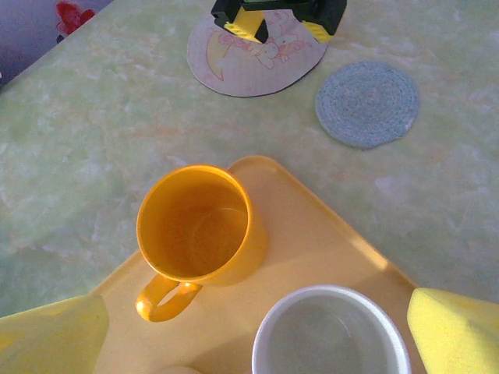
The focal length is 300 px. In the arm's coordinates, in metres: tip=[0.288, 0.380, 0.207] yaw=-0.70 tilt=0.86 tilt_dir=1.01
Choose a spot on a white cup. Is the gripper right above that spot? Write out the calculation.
White cup: at (331, 343)
Where the gripper would land: (282, 312)
Offset right in the image ≈ 0.031 m
Offset up in the image ≈ -0.023 m
Image right, in the arm's axes = (cos(yaw), sin(yaw)) = (cos(-0.70), sin(-0.70)) = (0.765, -0.644)
Image up, in the arm's axes = (-sin(yaw), cos(yaw)) = (0.644, 0.765)
Move = offset right * image right + offset up * image up = 0.031 * (0.765, -0.644) + (-0.023) * (0.644, 0.765) = (0.009, -0.038) m
Target = tip + move = (0.288, 0.380) + (0.009, -0.038) = (0.297, 0.342) m
Distance to move = sqrt(0.009^2 + (-0.038)^2) = 0.039 m
Lined up (within 0.02 m)? 0.039 >= 0.02, so no
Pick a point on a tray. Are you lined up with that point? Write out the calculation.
Tray: at (312, 234)
Where the gripper would land: (282, 312)
Offset right in the image ≈ 0.024 m
Offset up in the image ≈ 0.068 m
Image right, in the arm's axes = (cos(yaw), sin(yaw)) = (cos(-0.70), sin(-0.70)) = (0.765, -0.644)
Image up, in the arm's axes = (-sin(yaw), cos(yaw)) = (0.644, 0.765)
Move = offset right * image right + offset up * image up = 0.024 * (0.765, -0.644) + 0.068 * (0.644, 0.765) = (0.062, 0.037) m
Target = tip + move = (0.288, 0.380) + (0.062, 0.037) = (0.350, 0.417) m
Distance to move = sqrt(0.062^2 + 0.037^2) = 0.072 m
Lined up (within 0.02 m)? 0.072 >= 0.02, so no
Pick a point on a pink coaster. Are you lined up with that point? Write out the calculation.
Pink coaster: at (257, 58)
Where the gripper would land: (282, 312)
Offset right in the image ≈ -0.021 m
Offset up in the image ≈ 0.291 m
Image right, in the arm's axes = (cos(yaw), sin(yaw)) = (cos(-0.70), sin(-0.70)) = (0.765, -0.644)
Image up, in the arm's axes = (-sin(yaw), cos(yaw)) = (0.644, 0.765)
Move = offset right * image right + offset up * image up = -0.021 * (0.765, -0.644) + 0.291 * (0.644, 0.765) = (0.171, 0.236) m
Target = tip + move = (0.288, 0.380) + (0.171, 0.236) = (0.459, 0.616) m
Distance to move = sqrt(0.171^2 + 0.236^2) = 0.291 m
Lined up (within 0.02 m)? 0.291 >= 0.02, so no
